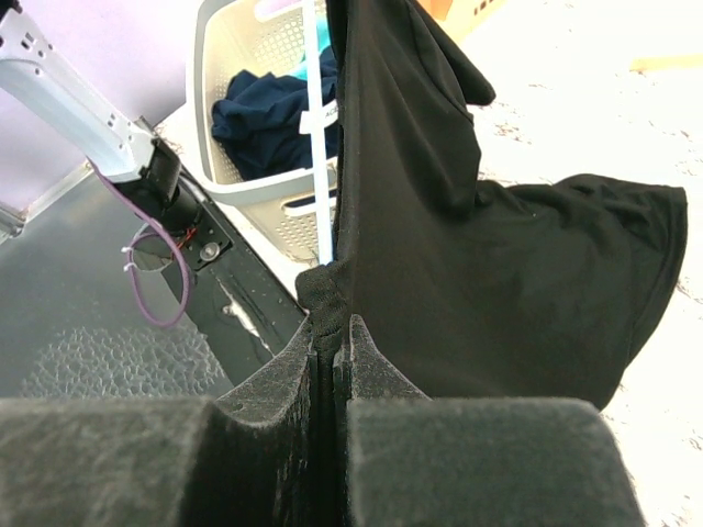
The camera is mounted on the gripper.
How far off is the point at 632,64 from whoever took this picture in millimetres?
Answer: Close to 597 mm.
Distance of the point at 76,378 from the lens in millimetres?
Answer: The depth is 604 mm.
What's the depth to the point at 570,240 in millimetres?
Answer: The point at 570,240 sits about 498 mm away.
